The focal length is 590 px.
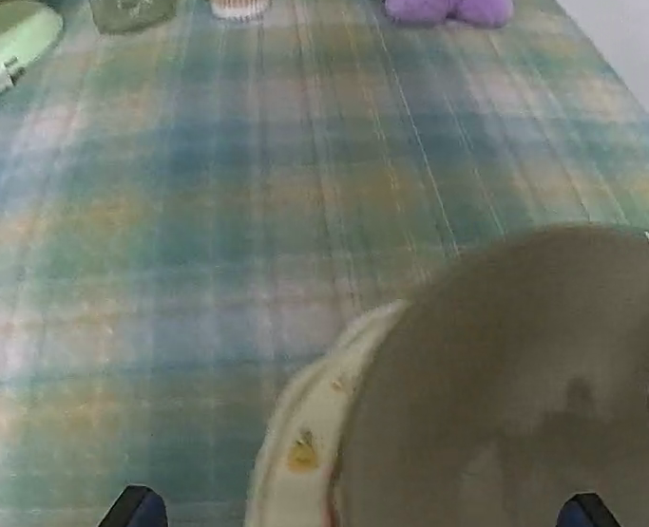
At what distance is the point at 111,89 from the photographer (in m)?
0.424

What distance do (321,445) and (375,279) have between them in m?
0.120

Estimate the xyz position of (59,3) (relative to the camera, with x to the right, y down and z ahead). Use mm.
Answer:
(-283, -284, 536)

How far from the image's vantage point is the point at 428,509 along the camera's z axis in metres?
0.124

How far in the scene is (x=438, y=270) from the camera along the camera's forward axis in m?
0.308

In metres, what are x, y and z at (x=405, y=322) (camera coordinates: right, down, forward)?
(0.018, 0.013, 0.132)

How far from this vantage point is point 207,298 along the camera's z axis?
29.5cm

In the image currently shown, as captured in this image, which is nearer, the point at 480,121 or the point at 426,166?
the point at 426,166

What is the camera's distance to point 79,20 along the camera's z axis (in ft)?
1.682

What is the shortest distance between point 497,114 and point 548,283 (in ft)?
0.957

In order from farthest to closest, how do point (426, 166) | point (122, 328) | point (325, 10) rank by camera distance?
point (325, 10) → point (426, 166) → point (122, 328)

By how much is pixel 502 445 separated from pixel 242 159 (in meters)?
0.267

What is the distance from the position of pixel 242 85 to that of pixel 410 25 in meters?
0.173

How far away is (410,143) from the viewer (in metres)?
0.377

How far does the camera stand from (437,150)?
0.374 metres

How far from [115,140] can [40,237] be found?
9.3 centimetres

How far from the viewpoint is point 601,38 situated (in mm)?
673

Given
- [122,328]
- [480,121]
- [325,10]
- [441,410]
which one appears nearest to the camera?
[441,410]

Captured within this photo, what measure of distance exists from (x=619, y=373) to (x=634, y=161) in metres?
0.294

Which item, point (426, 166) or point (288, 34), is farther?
point (288, 34)

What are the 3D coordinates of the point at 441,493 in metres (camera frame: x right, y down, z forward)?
(0.028, 0.054, 0.130)

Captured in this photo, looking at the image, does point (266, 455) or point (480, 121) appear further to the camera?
point (480, 121)

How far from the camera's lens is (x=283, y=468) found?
7.77 inches
